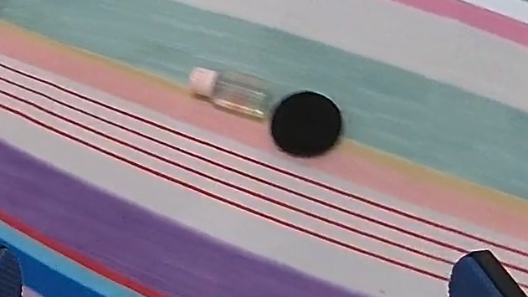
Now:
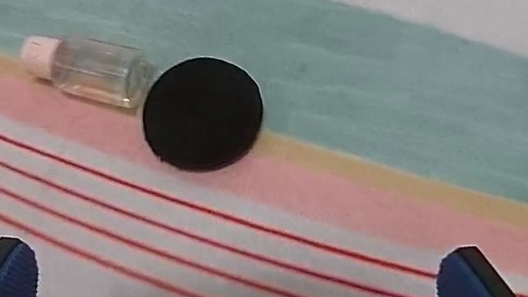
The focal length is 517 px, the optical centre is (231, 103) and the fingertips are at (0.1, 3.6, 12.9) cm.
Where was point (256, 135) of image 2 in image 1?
[338, 139]
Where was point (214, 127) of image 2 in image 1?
[312, 133]
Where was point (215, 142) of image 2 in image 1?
[313, 142]
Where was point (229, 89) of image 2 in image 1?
[323, 111]
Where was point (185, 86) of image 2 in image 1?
[295, 107]
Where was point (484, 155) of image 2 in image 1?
[483, 163]
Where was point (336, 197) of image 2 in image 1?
[388, 180]
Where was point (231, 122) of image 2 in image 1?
[323, 131]
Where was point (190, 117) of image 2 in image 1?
[297, 126]
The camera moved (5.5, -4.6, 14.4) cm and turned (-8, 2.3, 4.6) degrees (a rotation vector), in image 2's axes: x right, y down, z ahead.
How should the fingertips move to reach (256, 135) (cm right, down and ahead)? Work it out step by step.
Same point in image 1: (338, 139)
Lens distortion: small
With the camera's turn undone = (338, 139) rotated by (8, -2.3, -4.6) degrees = (316, 59)
Parallax in y = 59 - 135 = -76 px
Pixels from centre = 59 - 103 = -44 px
Depth = (focal length * move down - pixels from centre * move ahead) / parallax = (517 * (-4.6) - (-44) * 14.4) / (-76) = (-2378.2 - (-633.6)) / (-76) = -1744.6 / (-76) = 23.0 cm
Right of the camera = (x - centre x) * depth / focal length = (256 - 231) * 23.0 / 517 = 1.1 cm
Down from the camera = (y - centre y) * depth / focal length = (135 - 103) * 23.0 / 517 = 1.4 cm
Offset = (right, down, depth) - fingertips = (1.1, 1.4, 23.0) - (0.1, 3.6, 12.9) = (1.0, -2.2, 10.1) cm
Would the fingertips close on that exact spot? no
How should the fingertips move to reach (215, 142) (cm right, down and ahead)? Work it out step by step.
Same point in image 1: (313, 142)
Lens distortion: small
With the camera's turn undone = (313, 142) rotated by (8, -2.3, -4.6) degrees = (292, 64)
Parallax in y = 64 - 142 = -78 px
Pixels from centre = 64 - 103 = -39 px
Depth = (focal length * move down - pixels from centre * move ahead) / parallax = (517 * (-4.6) - (-39) * 14.4) / (-78) = (-2378.2 - (-561.6)) / (-78) = -1816.6 / (-78) = 23.3 cm
Right of the camera = (x - centre x) * depth / focal length = (215 - 231) * 23.3 / 517 = -0.7 cm
Down from the camera = (y - centre y) * depth / focal length = (142 - 103) * 23.3 / 517 = 1.8 cm
Offset = (right, down, depth) - fingertips = (-0.7, 1.8, 23.3) - (0.1, 3.6, 12.9) = (-0.8, -1.8, 10.4) cm
Would the fingertips close on that exact spot? no
